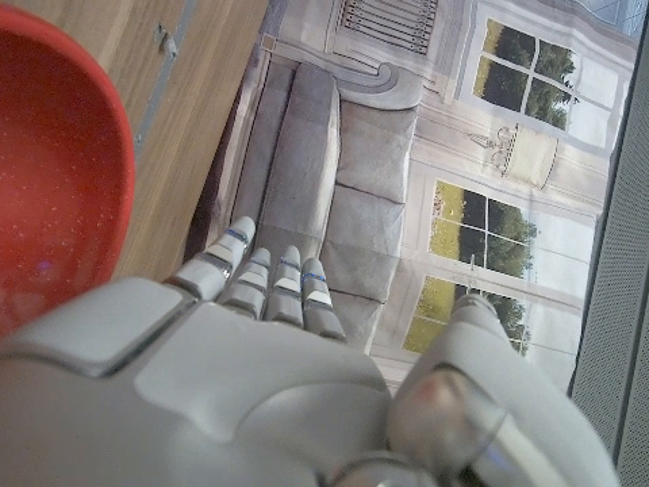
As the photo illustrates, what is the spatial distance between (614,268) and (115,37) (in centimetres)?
175.0

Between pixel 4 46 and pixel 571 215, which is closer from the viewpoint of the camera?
pixel 4 46

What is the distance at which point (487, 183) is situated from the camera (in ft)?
2.13

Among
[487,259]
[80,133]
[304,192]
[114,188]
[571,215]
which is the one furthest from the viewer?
[571,215]

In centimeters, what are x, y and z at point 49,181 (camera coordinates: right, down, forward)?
(-14.6, -3.0, 16.3)

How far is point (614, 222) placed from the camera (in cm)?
131.7

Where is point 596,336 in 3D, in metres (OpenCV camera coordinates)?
(1.144, 0.361, 1.223)

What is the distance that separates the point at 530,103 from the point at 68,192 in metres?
0.82

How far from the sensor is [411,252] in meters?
0.58

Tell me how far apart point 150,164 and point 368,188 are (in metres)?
0.38

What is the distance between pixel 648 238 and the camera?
1183mm

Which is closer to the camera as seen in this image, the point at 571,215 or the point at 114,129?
the point at 114,129

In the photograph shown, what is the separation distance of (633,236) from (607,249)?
0.10 meters

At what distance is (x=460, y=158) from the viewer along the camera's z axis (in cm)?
64.3

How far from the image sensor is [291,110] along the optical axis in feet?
1.89

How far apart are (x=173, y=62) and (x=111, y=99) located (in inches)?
7.66

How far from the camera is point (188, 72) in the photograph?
0.34 metres

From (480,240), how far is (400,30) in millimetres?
432

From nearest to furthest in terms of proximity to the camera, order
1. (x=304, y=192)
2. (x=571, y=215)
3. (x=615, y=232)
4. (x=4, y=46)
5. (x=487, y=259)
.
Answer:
(x=4, y=46) < (x=304, y=192) < (x=487, y=259) < (x=571, y=215) < (x=615, y=232)

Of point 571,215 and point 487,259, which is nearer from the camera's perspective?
point 487,259

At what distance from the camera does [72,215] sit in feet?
0.57

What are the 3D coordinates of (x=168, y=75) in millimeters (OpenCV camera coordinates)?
(-150, -149, 295)

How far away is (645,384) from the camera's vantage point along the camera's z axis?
103.8 centimetres
